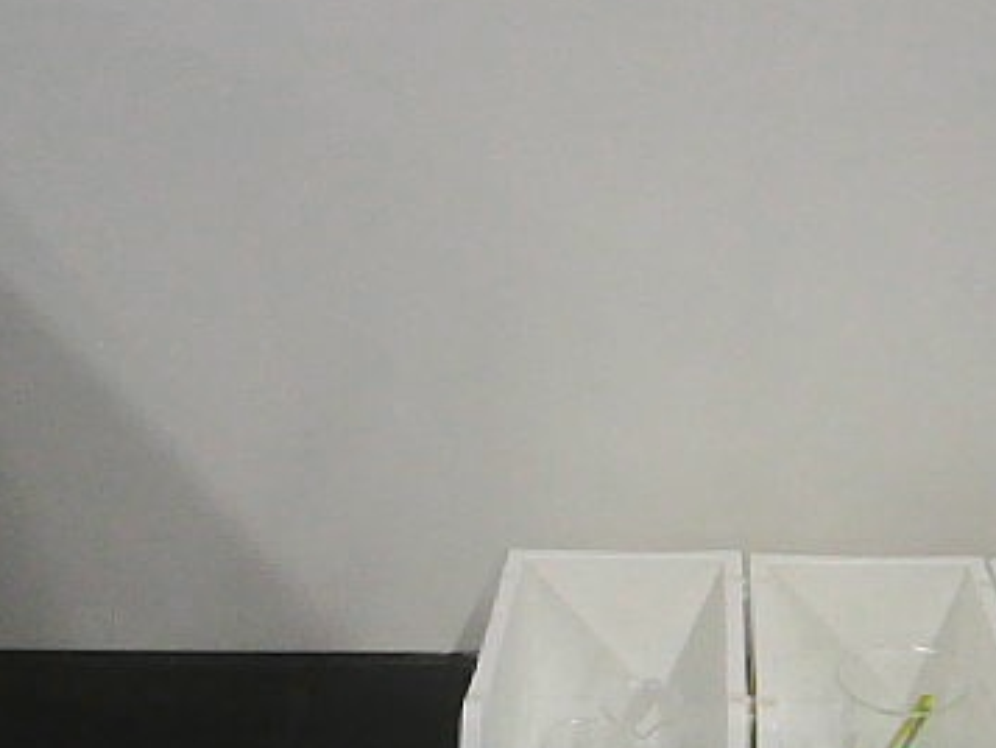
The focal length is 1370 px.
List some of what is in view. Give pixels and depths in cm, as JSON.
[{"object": "small beaker in middle bin", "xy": [877, 685], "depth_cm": 90.3}]
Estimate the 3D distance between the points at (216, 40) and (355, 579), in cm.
36.4
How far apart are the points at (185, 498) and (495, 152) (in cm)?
33.2
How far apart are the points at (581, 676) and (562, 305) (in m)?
0.25
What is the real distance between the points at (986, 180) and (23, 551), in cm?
71.3
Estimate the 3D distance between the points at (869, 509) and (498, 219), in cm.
31.6
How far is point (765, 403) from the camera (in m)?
0.92
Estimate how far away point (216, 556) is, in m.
0.97
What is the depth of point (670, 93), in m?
0.84
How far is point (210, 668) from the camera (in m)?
1.00
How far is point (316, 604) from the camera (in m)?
0.99
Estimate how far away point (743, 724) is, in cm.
73.7
